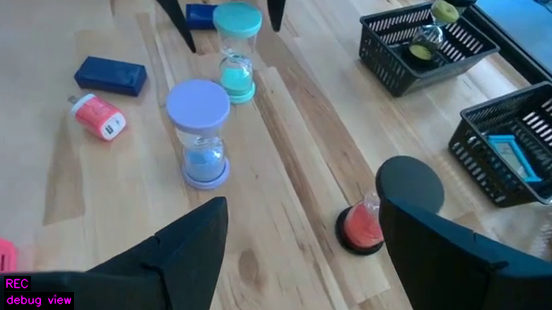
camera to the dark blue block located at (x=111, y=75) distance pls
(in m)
0.321m.
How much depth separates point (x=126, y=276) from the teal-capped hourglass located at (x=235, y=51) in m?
0.243m.
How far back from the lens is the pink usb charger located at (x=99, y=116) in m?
0.280m.
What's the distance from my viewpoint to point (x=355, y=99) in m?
0.374m.
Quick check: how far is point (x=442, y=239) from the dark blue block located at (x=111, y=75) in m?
0.346m.
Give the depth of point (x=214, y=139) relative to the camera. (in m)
0.237m.
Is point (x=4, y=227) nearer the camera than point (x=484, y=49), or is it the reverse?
Point (x=4, y=227).
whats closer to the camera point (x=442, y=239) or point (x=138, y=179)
Point (x=442, y=239).
